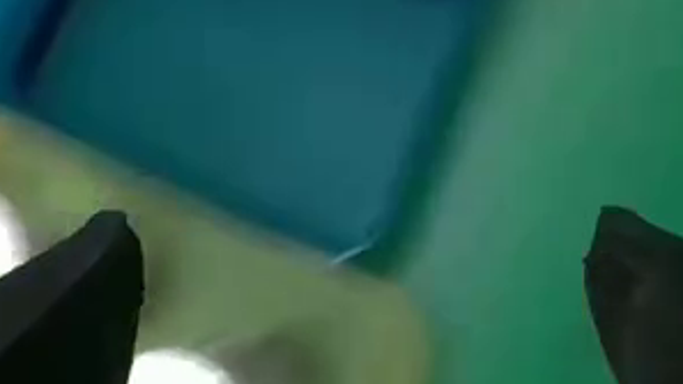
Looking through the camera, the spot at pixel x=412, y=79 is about 304 mm away.
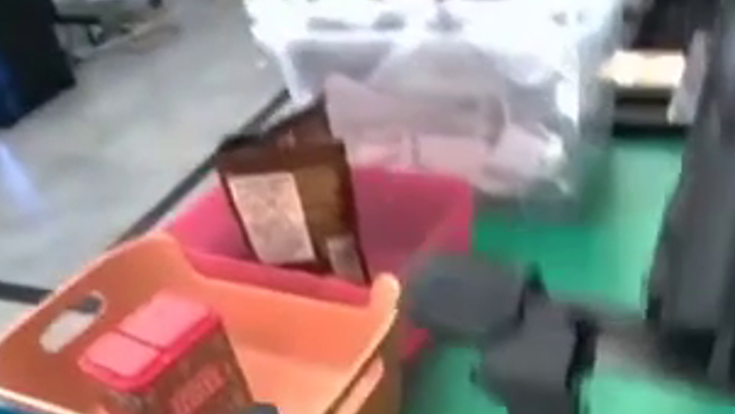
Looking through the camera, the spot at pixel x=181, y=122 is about 3466 mm away.
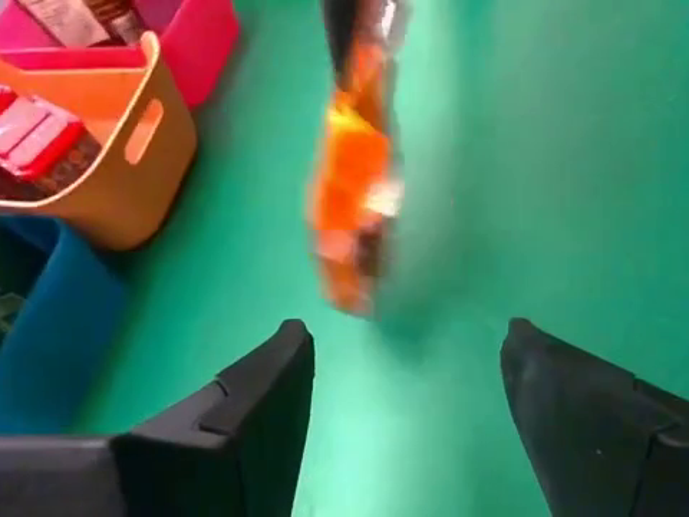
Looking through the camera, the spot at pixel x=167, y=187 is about 344 mm away.
